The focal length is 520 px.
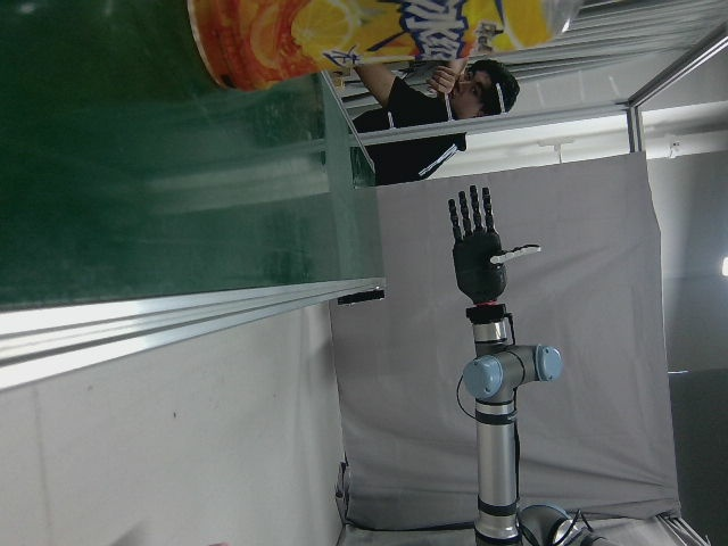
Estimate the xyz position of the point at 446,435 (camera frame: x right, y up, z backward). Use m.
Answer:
(0.235, -0.472, -1.525)

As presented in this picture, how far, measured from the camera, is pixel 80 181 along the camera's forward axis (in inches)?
6.15

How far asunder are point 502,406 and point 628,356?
25.33 inches

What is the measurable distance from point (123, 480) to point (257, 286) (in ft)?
0.993

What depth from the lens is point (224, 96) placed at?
0.288m

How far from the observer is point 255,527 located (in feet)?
2.637

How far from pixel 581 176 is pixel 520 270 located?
1.014 ft

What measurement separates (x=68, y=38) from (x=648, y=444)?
5.451 feet

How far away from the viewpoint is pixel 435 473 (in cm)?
153.2

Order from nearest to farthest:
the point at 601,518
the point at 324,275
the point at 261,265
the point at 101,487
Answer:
1. the point at 261,265
2. the point at 101,487
3. the point at 324,275
4. the point at 601,518

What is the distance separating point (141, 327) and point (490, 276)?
98.4 cm

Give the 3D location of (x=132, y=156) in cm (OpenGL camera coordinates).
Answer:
(-8.3, 4.1, -18.6)

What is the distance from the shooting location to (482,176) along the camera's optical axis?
59.52 inches

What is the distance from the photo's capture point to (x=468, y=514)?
4.844 ft

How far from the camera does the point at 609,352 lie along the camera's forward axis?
1.469 metres

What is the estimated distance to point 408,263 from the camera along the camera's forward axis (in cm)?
151.8

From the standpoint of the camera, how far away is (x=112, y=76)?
7.03 inches

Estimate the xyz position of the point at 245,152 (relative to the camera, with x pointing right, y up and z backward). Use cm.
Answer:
(-7.3, 7.2, -31.7)

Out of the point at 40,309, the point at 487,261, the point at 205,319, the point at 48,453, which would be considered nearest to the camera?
the point at 40,309

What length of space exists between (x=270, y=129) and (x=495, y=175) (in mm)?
1223

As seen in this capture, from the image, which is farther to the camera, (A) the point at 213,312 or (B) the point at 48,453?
(B) the point at 48,453

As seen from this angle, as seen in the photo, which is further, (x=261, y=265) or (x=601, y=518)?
(x=601, y=518)
